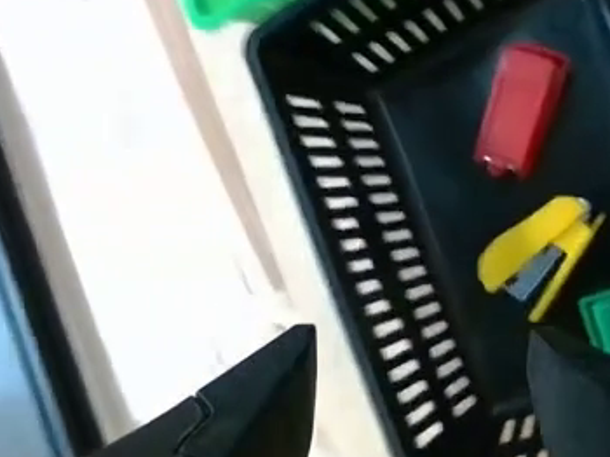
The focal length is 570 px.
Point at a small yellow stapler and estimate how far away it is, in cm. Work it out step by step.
Location: (534, 253)
Endpoints: (507, 292), (573, 197)
Size in the image = sqrt((573 - 507)**2 + (292 - 197)**2) = 116 px
Actual size ~ 3.5 cm
Distance from the camera = focal length * actual size / size in the image = 570 * 3.5 / 116 = 17.2 cm
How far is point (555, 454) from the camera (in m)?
0.09
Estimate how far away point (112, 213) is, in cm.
27.1
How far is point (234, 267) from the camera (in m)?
0.24
